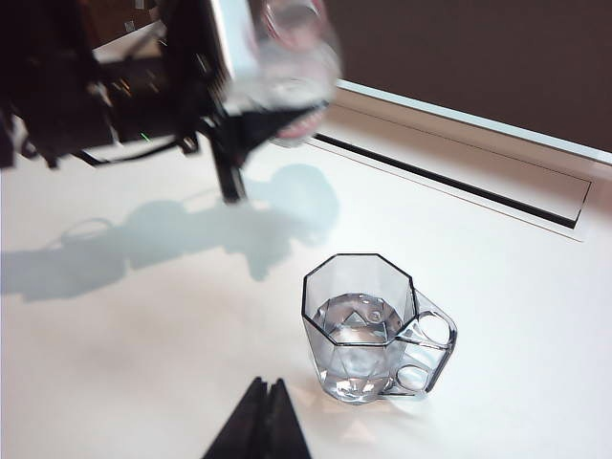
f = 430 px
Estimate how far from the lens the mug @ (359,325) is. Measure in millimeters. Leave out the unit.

370

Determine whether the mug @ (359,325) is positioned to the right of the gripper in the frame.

yes

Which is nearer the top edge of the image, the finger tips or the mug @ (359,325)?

the mug @ (359,325)

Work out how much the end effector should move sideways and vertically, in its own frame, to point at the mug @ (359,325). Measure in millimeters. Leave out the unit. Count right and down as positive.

45, 183

